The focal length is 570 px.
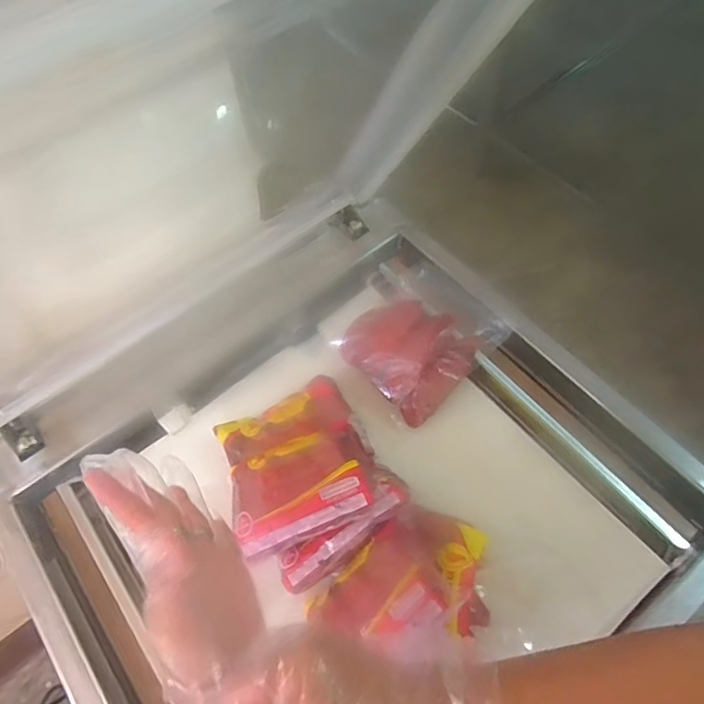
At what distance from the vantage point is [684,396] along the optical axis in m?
1.52

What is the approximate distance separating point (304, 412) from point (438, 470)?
0.490ft

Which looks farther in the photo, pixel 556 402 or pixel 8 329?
pixel 556 402

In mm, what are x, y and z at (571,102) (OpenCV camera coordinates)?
(676, -770, 1741)

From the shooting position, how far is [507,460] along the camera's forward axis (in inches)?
22.85

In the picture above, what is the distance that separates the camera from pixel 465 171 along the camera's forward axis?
2002 mm

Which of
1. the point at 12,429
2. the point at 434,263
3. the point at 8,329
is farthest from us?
the point at 434,263

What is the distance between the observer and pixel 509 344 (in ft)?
2.00

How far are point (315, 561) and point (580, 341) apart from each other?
52.96 inches

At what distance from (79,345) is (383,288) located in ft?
1.11

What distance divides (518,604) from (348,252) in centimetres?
42.0

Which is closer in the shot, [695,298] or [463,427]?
[463,427]

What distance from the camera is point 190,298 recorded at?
63.1 cm

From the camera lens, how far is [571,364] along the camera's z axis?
1.923 feet

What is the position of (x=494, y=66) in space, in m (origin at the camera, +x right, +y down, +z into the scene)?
(0.436, -0.870, 1.725)

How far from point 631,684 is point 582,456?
1.080 ft

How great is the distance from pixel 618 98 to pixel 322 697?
1808mm

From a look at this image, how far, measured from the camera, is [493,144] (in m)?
1.83

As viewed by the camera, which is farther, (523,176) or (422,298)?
(523,176)

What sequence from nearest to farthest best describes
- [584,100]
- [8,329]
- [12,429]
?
[8,329], [12,429], [584,100]

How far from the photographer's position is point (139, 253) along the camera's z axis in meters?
0.58

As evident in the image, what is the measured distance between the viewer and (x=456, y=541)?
19.13 inches

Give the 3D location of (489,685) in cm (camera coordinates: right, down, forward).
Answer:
(6.8, 16.5, 28.1)
